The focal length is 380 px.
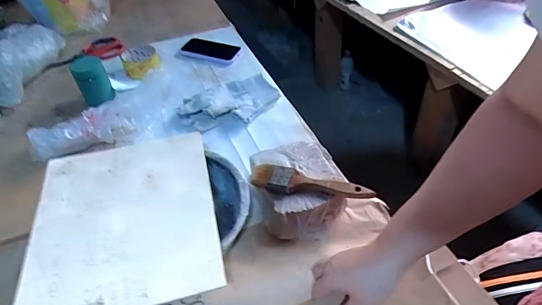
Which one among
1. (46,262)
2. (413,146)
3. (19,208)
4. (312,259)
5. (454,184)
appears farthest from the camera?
(413,146)

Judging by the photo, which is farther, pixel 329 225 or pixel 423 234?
pixel 329 225

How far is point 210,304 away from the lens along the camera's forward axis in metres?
0.491

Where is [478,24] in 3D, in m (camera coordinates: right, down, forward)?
(0.729, -0.449, 1.321)

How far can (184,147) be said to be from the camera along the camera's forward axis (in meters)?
0.614

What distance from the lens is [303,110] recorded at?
1.845 metres

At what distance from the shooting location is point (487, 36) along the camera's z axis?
132.5cm

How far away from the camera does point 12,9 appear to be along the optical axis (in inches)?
48.69

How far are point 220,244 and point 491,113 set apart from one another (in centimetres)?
33.3

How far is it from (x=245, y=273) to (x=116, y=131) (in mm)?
406

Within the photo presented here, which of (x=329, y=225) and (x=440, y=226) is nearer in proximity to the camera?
(x=440, y=226)

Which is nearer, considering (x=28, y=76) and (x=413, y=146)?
(x=28, y=76)

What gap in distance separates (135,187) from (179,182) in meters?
0.065

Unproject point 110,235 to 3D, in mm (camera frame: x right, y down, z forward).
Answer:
(-213, 109, 498)

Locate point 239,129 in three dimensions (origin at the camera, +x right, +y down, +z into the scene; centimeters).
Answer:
(-6.5, -4.7, 76.4)

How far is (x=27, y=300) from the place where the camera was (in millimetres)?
432

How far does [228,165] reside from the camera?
1.910 ft

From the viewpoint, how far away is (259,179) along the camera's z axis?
55.3 cm

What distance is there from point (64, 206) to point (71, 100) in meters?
0.424

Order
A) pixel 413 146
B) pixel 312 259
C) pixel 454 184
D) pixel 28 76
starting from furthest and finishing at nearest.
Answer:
pixel 413 146 → pixel 28 76 → pixel 312 259 → pixel 454 184

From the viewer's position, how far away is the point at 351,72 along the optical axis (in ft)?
6.482

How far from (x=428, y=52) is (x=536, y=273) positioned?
0.736 metres

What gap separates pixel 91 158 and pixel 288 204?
332 millimetres
